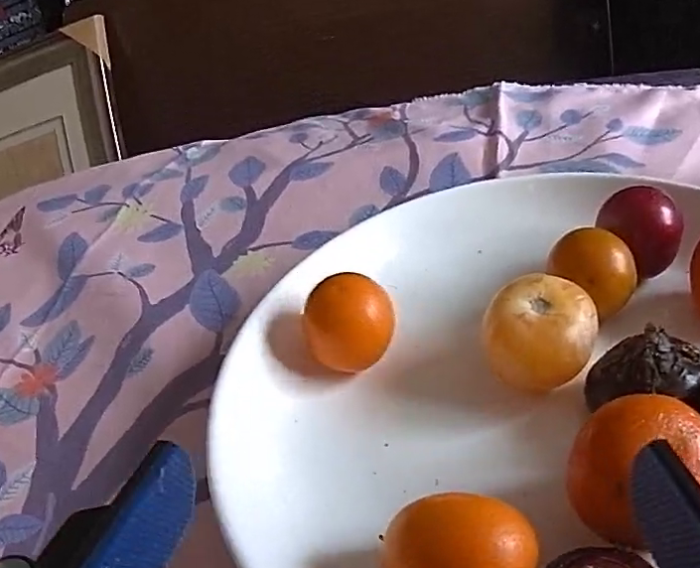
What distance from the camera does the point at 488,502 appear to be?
147mm

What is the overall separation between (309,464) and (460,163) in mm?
231

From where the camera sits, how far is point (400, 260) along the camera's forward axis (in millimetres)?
273

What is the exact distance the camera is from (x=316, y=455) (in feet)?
0.68

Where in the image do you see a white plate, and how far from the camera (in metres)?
(271, 409), 0.212 metres

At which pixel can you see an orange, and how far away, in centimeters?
(460, 558), 13.7 centimeters

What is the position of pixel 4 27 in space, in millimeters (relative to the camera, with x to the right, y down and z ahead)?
(-713, -513, 1019)

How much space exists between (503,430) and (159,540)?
138mm

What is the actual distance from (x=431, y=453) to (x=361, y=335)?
0.162ft

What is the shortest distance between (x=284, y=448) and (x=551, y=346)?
3.80 inches

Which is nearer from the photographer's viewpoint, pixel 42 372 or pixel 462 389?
pixel 462 389

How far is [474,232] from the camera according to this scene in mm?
283

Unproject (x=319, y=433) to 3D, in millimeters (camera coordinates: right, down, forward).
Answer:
(-11, 53, 214)

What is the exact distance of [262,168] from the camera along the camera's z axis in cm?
41.9

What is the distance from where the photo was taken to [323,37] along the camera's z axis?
0.98 metres

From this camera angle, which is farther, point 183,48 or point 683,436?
point 183,48

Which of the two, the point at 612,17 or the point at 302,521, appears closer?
the point at 302,521

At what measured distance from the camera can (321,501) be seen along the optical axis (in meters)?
0.19

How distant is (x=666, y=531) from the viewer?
0.09 meters
